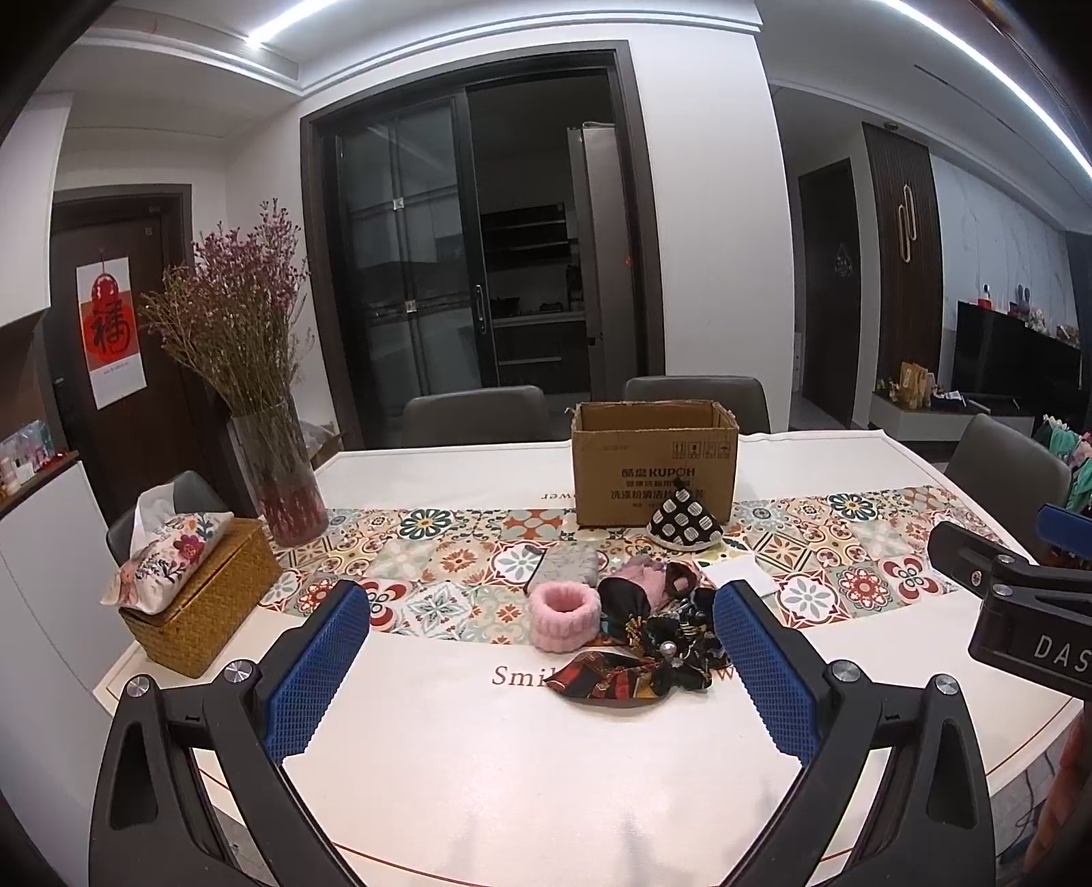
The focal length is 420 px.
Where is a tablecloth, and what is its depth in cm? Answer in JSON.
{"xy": [478, 751], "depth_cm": 30.5}
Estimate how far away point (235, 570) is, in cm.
45.7
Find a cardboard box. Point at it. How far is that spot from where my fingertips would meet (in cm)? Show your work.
Where the fingertips would meet: at (540, 573), depth ≈ 13.1 cm
Cardboard box: at (654, 464), depth ≈ 55.3 cm
Ahead = object depth − fingertip depth = 55.3 − 13.1 = 42.2 cm
Right of the fingertips ≈ 15.3 cm
Down from the fingertips ≈ -3.5 cm
Distance = √(ahead² + right² + down²) = √(42.2² + 15.3² + (-3.5)²) = 45.0 cm
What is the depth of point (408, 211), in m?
1.565
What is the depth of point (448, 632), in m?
0.447
